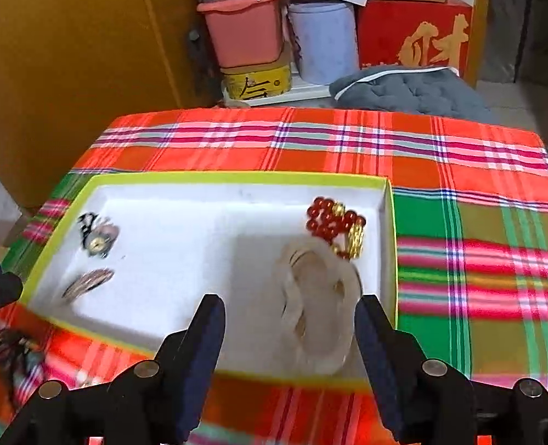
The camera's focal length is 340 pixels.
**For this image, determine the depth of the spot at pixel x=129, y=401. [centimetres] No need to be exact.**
Approximately 6 centimetres.

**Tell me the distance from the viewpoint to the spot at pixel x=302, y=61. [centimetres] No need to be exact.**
Approximately 93 centimetres.

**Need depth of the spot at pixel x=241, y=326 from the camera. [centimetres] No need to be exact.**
Approximately 21 centimetres.

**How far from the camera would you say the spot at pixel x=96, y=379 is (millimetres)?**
Approximately 200 millimetres.

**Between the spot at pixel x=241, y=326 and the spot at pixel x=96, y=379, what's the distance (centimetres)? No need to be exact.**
Approximately 12 centimetres.

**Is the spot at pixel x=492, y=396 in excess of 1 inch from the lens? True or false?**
True.

